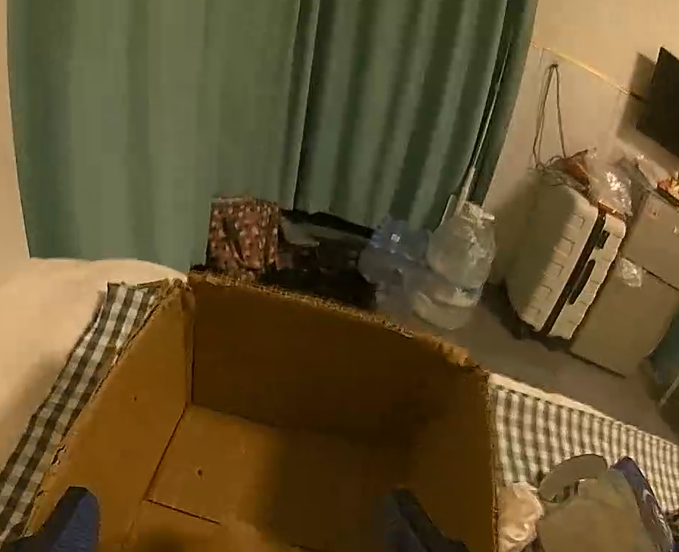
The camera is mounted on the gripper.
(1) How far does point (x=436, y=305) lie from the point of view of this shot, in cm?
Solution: Point (x=436, y=305) sits about 161.5 centimetres away.
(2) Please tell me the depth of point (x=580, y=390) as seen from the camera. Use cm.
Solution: 160.7 centimetres.
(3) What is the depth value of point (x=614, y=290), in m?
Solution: Maybe 1.569 metres.
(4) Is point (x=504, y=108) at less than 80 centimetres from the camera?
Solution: no
